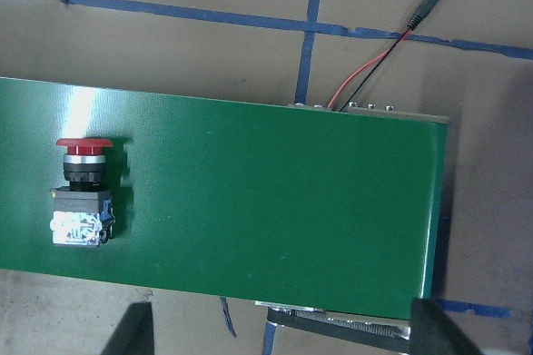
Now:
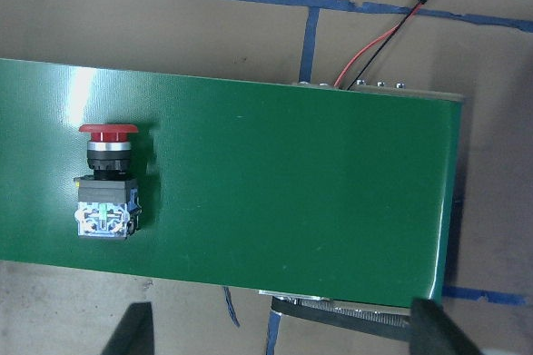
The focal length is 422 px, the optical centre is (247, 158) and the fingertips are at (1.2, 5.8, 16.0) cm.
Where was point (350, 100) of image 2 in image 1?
[338, 121]
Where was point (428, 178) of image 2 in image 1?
[415, 195]
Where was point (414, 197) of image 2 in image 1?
[401, 212]
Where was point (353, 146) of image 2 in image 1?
[342, 165]
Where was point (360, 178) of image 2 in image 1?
[349, 194]
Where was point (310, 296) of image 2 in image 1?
[303, 307]
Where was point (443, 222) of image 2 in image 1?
[430, 238]
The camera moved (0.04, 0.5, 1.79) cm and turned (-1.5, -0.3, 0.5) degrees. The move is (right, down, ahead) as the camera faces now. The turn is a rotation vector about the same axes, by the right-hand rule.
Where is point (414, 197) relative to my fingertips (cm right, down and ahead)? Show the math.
Match in image 1: (401, 212)
Lens distortion: small, but the point shifts too little to triangulate reliably
Depth by eye ≈ 30.4 cm
Right of the camera = (x − centre x) × depth / focal length = (414 − 247) × 30.4 / 422 = 12.0 cm
Down from the camera = (y − centre y) × depth / focal length = (197 − 158) × 30.4 / 422 = 2.8 cm
Offset = (right, down, depth) − fingertips = (12.0, 2.8, 30.4) − (1.2, 5.8, 16.0) = (10.8, -3.0, 14.4) cm
Between the fingers? no
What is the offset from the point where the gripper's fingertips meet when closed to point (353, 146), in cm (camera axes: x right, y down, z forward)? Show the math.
Match in image 1: (342, 165)
Lens distortion: small
With the camera's turn undone = (342, 165) rotated by (1.5, 0.3, -0.5) degrees = (344, 153)
Disparity in x = 344 − 353 = -9 px, too small to triangulate
Depth by eye ≈ 30.5 cm
Right of the camera = (x − centre x) × depth / focal length = (353 − 247) × 30.5 / 422 = 7.7 cm
Down from the camera = (y − centre y) × depth / focal length = (146 − 158) × 30.5 / 422 = -0.9 cm
Offset = (right, down, depth) − fingertips = (7.7, -0.9, 30.5) − (1.2, 5.8, 16.0) = (6.5, -6.7, 14.5) cm
Between the fingers? no
